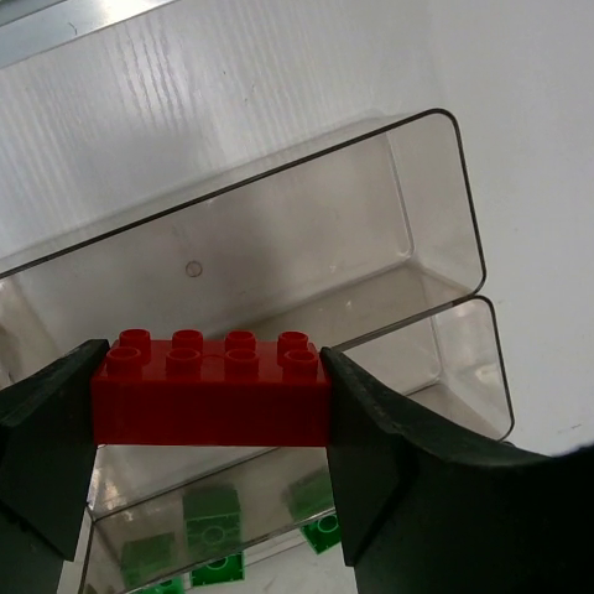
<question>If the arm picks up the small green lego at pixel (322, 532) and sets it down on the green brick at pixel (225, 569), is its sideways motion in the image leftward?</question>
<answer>yes</answer>
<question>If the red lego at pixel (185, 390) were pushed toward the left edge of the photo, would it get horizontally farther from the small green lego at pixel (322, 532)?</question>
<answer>yes</answer>
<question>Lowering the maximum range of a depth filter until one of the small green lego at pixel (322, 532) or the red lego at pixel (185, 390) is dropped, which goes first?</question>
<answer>the small green lego</answer>
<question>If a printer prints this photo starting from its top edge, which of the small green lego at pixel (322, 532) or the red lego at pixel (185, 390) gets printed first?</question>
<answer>the red lego</answer>
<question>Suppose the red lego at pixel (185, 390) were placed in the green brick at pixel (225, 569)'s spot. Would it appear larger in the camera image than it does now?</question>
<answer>no</answer>
